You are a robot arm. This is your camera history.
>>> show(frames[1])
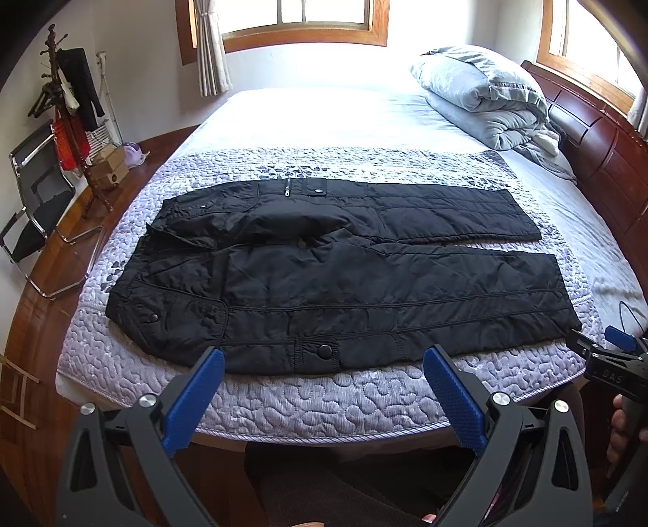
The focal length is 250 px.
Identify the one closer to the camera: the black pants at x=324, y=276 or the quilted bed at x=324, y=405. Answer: quilted bed
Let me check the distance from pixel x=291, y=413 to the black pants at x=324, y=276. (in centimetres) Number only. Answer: 21.1
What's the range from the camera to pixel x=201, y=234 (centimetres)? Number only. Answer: 44.1
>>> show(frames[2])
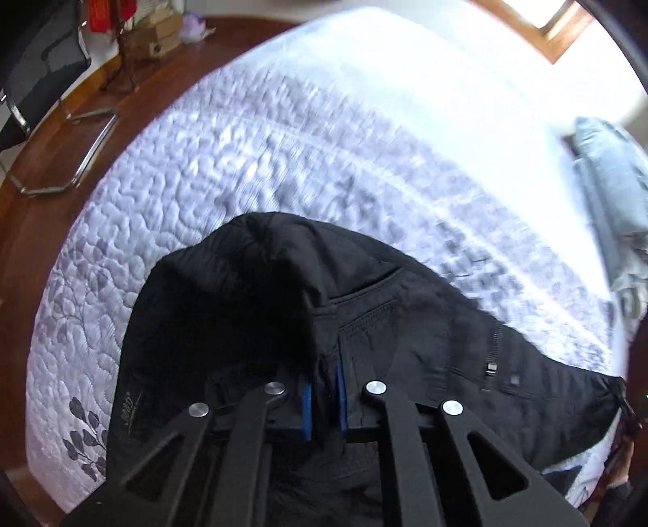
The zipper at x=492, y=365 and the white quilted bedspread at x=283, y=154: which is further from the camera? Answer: white quilted bedspread
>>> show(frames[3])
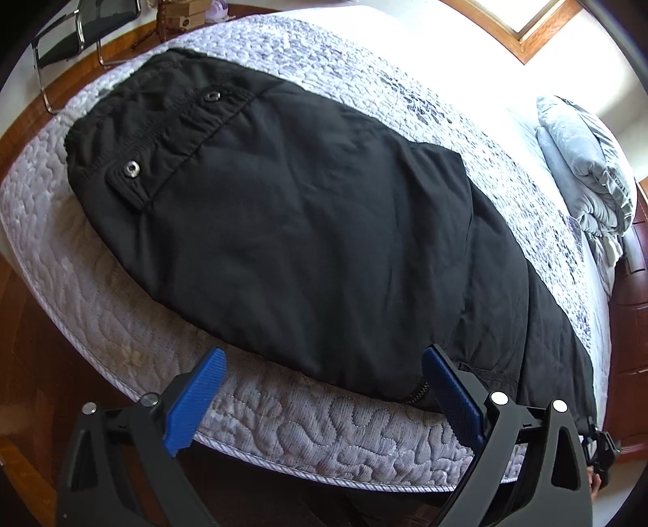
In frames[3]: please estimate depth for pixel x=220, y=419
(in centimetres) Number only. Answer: 15.3
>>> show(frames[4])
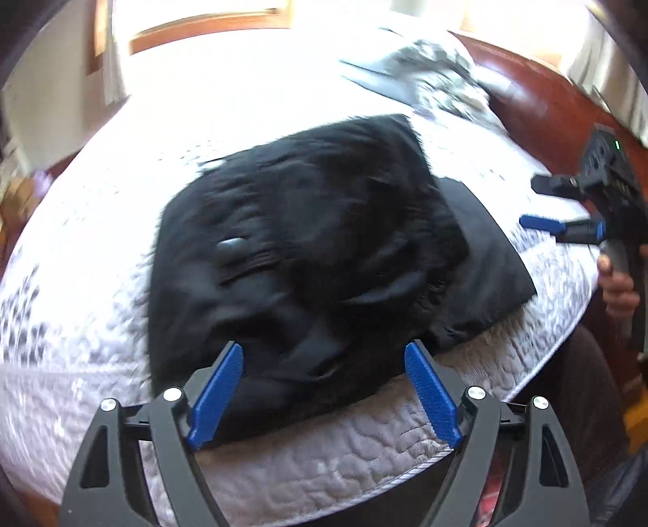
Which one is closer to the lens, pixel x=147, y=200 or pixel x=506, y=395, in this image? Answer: pixel x=506, y=395
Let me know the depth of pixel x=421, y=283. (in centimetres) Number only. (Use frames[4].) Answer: 21.1
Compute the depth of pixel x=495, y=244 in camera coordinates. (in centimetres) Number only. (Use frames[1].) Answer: 47.1
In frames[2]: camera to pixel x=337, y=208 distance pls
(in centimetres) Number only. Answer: 25.5
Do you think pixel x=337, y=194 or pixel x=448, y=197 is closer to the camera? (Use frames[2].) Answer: pixel x=337, y=194
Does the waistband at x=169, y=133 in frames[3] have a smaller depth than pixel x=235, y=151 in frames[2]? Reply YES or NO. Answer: YES
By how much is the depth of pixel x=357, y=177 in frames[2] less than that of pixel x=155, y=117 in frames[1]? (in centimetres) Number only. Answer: 151.2
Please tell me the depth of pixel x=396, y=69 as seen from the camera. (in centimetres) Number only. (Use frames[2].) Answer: 42.5
